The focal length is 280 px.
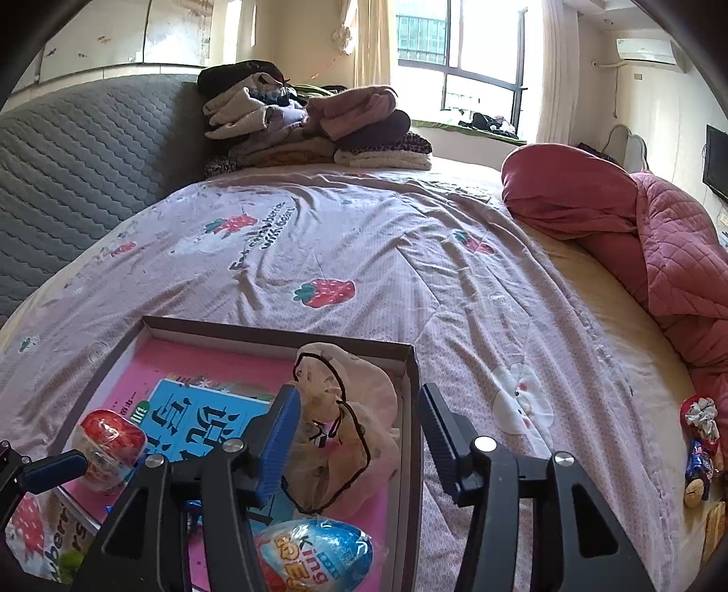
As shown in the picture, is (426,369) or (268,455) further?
(426,369)

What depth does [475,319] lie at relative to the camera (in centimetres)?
29.4

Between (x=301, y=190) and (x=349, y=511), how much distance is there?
65.4cm

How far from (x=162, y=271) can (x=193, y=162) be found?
2.932 ft

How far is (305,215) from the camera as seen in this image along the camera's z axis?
0.50 meters

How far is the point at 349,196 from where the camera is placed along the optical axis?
23.21 inches

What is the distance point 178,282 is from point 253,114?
3.127 ft

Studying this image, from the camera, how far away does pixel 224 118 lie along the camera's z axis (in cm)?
85.7

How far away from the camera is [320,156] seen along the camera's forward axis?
3.236 ft

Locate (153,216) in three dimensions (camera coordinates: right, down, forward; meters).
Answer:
(-0.551, -0.271, 0.551)

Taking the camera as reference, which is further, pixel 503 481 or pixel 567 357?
pixel 567 357

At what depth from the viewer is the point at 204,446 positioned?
17.5 centimetres

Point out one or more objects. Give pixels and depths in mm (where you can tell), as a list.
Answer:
- scrunchie (701,414)
- red quilt (637,236)
- King egg (319,556): 90 mm

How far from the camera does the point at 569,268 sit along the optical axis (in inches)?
16.37

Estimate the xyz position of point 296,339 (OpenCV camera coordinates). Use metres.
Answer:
(-0.057, 0.018, 0.243)

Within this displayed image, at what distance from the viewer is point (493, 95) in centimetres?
217.5

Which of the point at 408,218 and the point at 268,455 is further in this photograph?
the point at 408,218

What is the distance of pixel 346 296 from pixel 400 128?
2.963 feet
